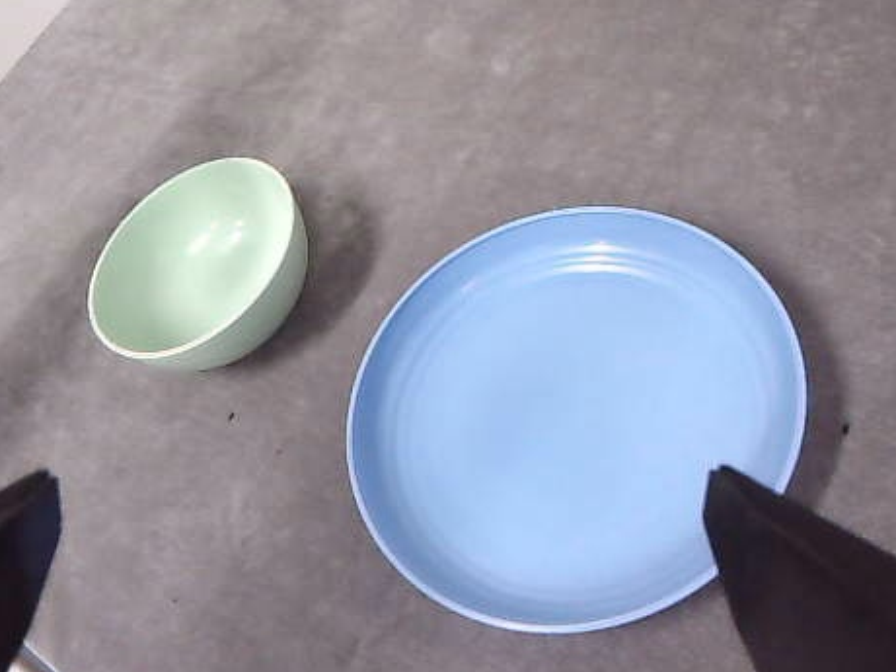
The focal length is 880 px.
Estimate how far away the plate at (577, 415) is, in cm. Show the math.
True size ~ 19.7 cm
Edge pixels: (429, 595), (717, 240)
Apparent size = sqrt((717 - 429)**2 + (595 - 240)**2) = 457 px
Depth = focal length * true size / apparent size = 880 * 19.7 / 457 = 37.9 cm
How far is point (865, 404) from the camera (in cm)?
35.0
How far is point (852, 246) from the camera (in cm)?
38.9
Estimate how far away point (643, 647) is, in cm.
33.7
